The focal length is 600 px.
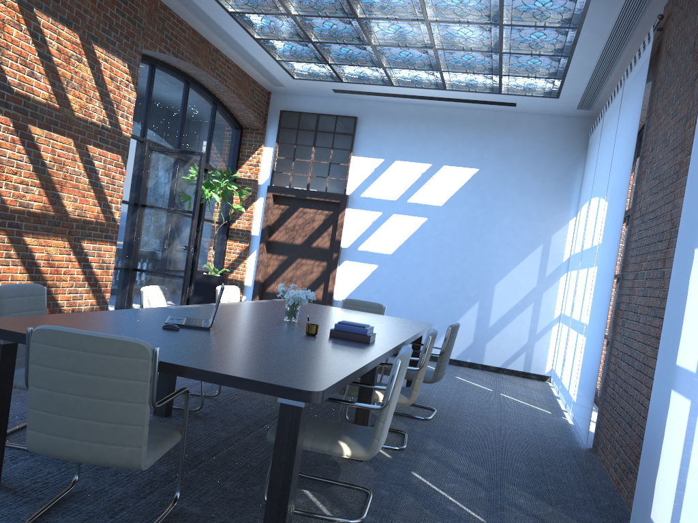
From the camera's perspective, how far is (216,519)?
2986 millimetres

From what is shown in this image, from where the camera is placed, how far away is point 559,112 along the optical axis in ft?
29.2

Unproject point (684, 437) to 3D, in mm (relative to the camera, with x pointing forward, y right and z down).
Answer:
(2905, 1612, 732)

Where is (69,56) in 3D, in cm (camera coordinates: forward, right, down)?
(563, -261, -213)

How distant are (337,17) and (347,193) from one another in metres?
3.52

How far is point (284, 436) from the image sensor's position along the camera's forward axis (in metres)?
2.57

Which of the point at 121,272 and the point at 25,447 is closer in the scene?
the point at 25,447

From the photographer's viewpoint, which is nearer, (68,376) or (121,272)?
(68,376)

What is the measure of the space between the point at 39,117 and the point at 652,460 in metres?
5.48

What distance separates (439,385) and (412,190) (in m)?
3.45

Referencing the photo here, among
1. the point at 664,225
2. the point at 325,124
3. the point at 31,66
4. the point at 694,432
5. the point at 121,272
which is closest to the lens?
the point at 694,432

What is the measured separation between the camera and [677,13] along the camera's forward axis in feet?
15.8

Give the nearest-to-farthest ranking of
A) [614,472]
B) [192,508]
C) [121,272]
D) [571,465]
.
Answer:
[192,508] < [614,472] < [571,465] < [121,272]

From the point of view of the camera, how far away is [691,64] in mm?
4137

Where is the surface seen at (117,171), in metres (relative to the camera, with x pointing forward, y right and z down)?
(6.57, -2.52, -1.24)

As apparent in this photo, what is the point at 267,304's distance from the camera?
6.19m

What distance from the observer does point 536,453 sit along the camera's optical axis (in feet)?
16.5

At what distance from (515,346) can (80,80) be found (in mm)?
6824

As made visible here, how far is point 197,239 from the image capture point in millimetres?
9363

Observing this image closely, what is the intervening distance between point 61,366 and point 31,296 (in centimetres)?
164

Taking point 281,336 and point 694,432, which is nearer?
point 694,432

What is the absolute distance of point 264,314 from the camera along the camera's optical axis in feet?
16.7

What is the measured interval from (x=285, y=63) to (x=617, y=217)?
5168mm
